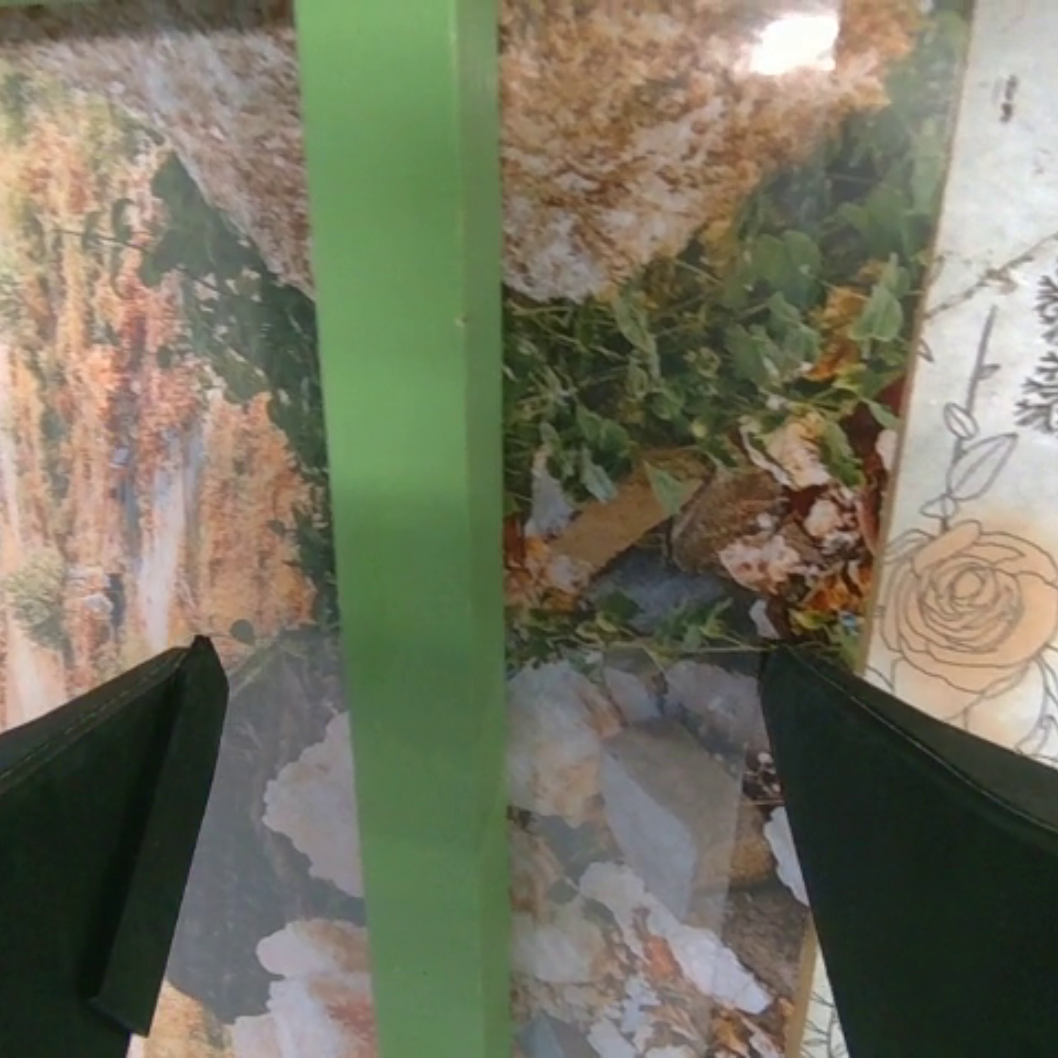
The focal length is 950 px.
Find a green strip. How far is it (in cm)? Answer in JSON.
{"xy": [395, 54], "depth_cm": 11.1}
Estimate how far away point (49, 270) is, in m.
0.160
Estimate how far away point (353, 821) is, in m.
0.187
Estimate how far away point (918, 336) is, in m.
0.130
